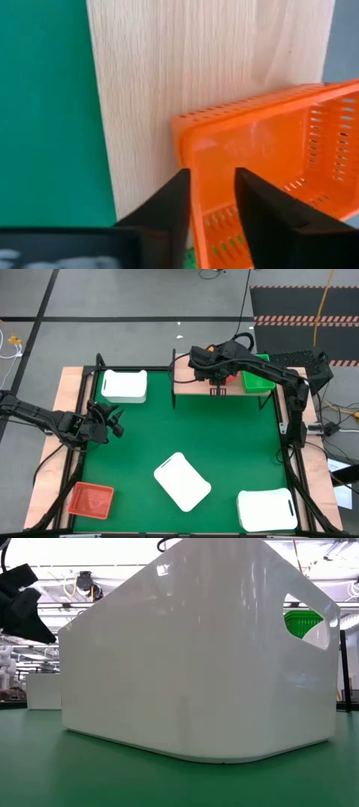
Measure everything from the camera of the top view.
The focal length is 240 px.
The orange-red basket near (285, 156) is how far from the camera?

The depth is 22.2 centimeters.

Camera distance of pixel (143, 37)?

I'd say 15.6 centimeters.

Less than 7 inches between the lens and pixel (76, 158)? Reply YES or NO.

NO

